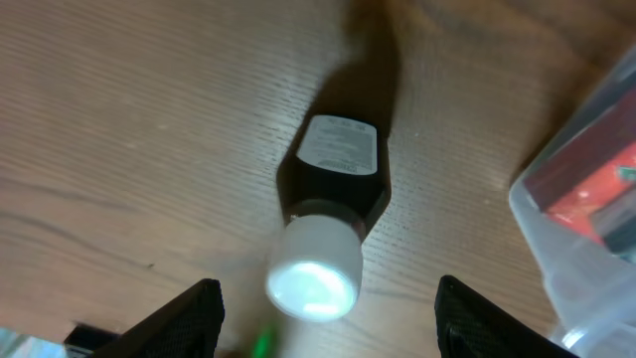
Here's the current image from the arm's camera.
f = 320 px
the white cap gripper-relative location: 1 millimetre left / 7 millimetres up / 1 millimetre forward
